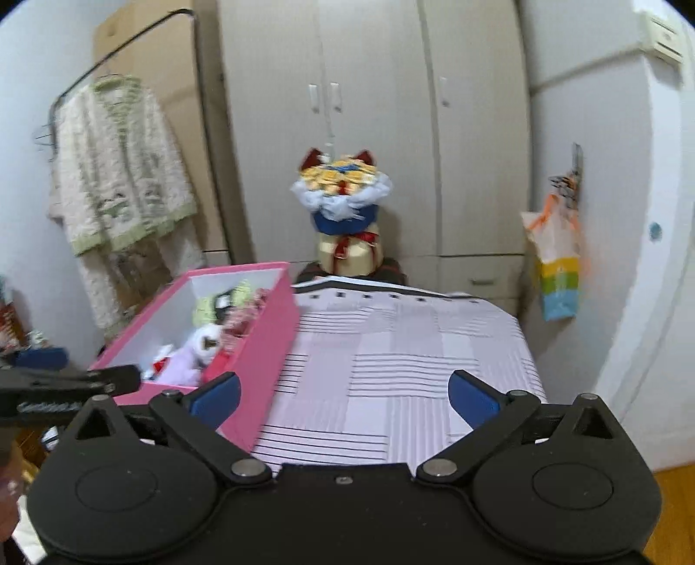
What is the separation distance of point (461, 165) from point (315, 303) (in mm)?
727

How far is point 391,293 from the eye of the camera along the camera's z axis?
25.27 inches

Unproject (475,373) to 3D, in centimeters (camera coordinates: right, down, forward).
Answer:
(18.4, 9.9, 41.5)

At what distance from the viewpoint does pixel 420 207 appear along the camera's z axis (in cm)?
106.3

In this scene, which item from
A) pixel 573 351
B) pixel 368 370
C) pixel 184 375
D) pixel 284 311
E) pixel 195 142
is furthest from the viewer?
pixel 195 142

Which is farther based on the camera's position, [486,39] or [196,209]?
[196,209]

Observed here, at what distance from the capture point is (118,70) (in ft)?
3.061

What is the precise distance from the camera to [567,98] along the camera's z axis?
0.602 metres

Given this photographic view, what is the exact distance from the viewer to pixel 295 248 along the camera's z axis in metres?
1.189

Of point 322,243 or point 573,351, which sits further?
point 322,243

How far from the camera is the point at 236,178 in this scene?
123.8cm

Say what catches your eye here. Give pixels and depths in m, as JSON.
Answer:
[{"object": "striped bed cover", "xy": [413, 348], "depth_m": 0.472}, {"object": "pink box", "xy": [269, 348], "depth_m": 0.408}]

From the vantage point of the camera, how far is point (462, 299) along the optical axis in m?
0.616

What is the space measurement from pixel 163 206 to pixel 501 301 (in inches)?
54.77

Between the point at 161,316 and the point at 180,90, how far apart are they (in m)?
1.112

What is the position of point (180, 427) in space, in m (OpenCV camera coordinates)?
(-0.038, 0.030, 0.065)

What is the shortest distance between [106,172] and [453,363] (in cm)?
114.6

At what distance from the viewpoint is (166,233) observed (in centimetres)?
111.2
